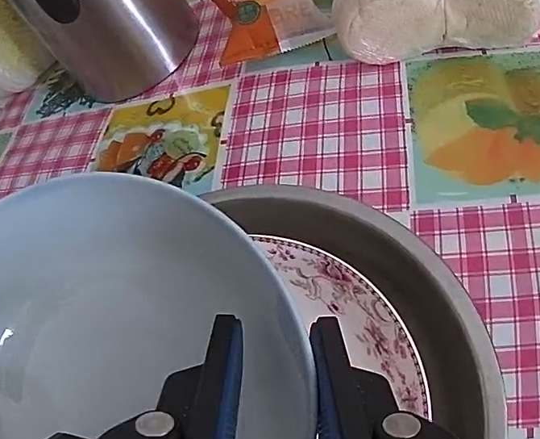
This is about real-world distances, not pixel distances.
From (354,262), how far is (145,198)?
0.116 meters

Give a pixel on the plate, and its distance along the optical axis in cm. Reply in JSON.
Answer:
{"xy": [370, 334], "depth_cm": 21.1}

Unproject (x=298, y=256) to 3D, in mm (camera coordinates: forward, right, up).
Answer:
(230, 13, -17)

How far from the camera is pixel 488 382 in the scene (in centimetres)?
16.8

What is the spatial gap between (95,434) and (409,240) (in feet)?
0.481

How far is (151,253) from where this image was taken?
0.138 m

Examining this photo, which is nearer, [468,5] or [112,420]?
[112,420]

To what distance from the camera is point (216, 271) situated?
130 mm

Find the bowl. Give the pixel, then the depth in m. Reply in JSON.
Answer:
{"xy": [97, 348], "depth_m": 0.141}

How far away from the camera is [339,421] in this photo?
0.085 m

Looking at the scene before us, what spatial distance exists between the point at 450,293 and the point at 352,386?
11.2cm

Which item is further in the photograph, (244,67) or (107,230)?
(244,67)

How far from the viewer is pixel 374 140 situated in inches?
12.14

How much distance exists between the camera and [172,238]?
13.3cm

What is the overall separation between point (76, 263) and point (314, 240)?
11.8 centimetres

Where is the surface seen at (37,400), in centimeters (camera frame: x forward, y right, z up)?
(13.6, -7.2, -5.7)

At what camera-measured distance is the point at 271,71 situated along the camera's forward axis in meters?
0.369

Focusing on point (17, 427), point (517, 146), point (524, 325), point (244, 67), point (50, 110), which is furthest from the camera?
point (50, 110)

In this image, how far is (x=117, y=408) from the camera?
13.5 cm
